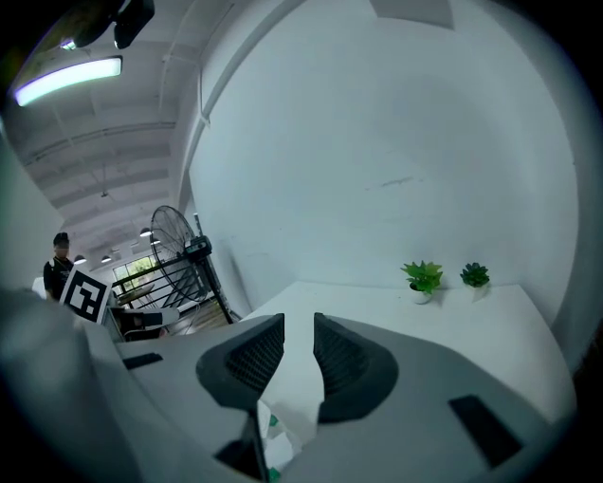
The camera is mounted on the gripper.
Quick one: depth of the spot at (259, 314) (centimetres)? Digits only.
43.9
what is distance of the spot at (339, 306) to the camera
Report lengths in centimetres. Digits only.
38.4
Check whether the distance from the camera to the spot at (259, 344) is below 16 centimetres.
yes
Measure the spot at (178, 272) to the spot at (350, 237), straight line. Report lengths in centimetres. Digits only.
328.4
